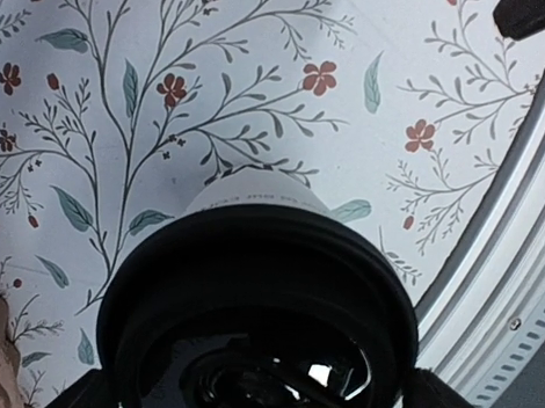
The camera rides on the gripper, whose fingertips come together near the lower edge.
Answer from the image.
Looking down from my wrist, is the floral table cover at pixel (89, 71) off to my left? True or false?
True
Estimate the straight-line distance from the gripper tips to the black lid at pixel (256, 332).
About 26 mm.
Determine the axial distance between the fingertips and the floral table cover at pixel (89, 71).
About 132 mm.
